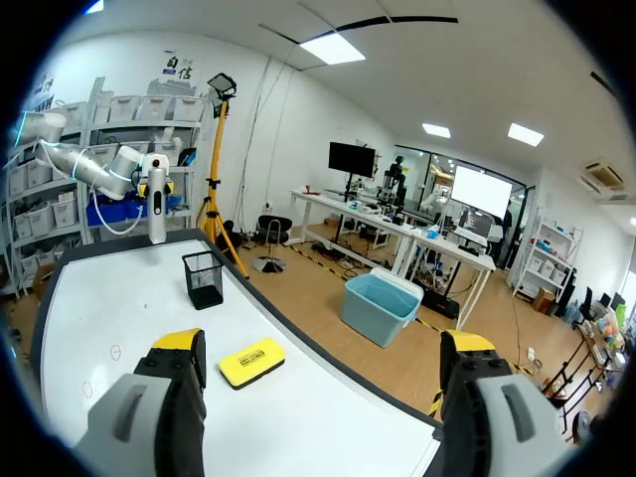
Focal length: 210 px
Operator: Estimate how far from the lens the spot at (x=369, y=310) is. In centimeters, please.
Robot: approx. 137.9 centimeters
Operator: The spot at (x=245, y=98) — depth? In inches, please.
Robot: approx. 80.9 inches
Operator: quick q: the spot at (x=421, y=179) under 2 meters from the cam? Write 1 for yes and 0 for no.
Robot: 0
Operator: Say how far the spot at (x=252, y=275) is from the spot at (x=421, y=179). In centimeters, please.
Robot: approx. 503.0 centimeters
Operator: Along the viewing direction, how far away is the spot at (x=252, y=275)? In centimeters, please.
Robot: approx. 195.5 centimeters
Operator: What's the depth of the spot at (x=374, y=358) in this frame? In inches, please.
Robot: approx. 49.5 inches
